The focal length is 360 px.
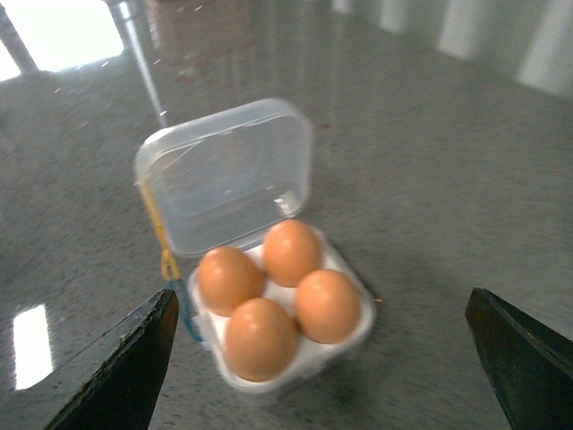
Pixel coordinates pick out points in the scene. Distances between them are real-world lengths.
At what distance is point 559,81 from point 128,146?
0.55 metres

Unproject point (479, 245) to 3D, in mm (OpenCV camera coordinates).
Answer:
(156, 21, 289)

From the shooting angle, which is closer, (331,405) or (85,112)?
(331,405)

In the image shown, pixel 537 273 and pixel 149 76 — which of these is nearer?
pixel 537 273

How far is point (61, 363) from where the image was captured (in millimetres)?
244

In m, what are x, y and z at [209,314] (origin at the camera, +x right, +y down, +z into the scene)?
(-0.049, 0.060, 0.222)

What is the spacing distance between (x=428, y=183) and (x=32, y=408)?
34.6 centimetres

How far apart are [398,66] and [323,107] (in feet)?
0.53

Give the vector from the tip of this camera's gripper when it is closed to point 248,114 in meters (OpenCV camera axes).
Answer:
(-0.028, -0.079, 0.089)

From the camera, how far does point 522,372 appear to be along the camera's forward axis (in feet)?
0.26

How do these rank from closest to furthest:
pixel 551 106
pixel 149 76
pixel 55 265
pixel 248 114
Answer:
1. pixel 248 114
2. pixel 55 265
3. pixel 551 106
4. pixel 149 76

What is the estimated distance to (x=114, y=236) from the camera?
325 millimetres

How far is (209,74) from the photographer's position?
0.56m

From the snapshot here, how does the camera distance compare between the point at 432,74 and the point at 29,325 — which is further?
the point at 432,74

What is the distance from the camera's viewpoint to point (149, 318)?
85 millimetres

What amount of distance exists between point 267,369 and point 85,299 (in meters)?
0.17

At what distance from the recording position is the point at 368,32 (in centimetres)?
65.1

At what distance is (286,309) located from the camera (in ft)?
0.73

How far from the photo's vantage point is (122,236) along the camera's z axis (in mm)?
324

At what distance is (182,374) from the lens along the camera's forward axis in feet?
0.77

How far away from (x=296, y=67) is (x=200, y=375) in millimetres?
483

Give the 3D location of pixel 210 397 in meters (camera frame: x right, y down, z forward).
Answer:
(-0.048, 0.111, 0.222)

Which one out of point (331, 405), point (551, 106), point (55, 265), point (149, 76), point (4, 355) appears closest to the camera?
point (331, 405)

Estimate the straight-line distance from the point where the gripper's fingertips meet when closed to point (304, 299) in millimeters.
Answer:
111

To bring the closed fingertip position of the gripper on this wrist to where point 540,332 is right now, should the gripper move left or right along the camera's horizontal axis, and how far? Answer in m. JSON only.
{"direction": "right", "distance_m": 0.048}

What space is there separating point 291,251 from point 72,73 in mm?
592

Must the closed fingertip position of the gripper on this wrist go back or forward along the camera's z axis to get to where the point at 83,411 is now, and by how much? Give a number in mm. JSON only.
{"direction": "back", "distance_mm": 36}
